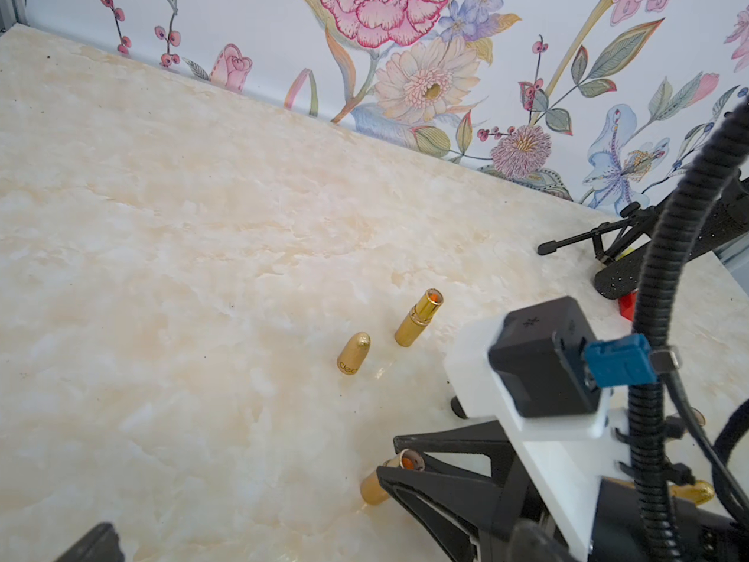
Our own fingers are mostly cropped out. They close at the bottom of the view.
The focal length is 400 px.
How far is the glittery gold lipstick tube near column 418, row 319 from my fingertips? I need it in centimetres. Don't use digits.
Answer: Twenty-six centimetres.
